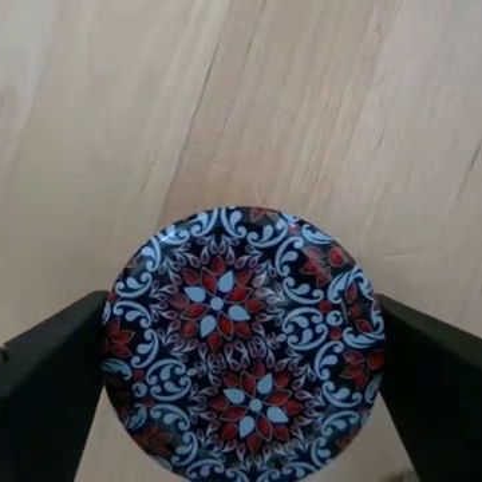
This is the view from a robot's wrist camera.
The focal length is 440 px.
- State the distance between the gripper fingertips and the purple patterned cup seen at column 243, row 340. Answer in metres.
- About 0.018 m.
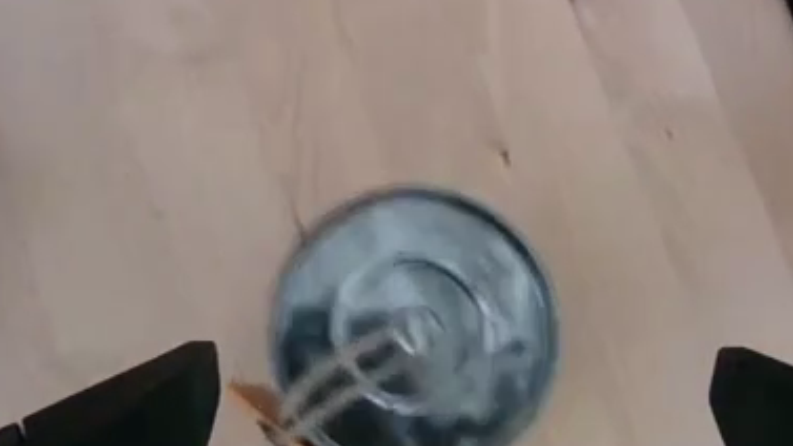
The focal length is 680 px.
- State the distance between the gripper fingertips and the holder seen at column 415, row 333. Answer in metres.
- About 0.065 m.
